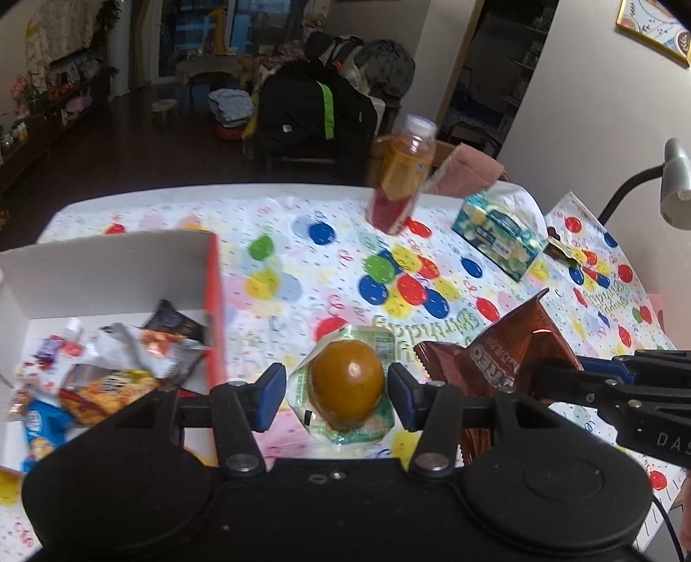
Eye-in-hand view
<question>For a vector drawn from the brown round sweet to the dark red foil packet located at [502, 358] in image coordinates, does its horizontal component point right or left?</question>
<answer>Right.</answer>
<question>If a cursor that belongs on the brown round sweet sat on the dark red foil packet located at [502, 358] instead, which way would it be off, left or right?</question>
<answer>Right.</answer>
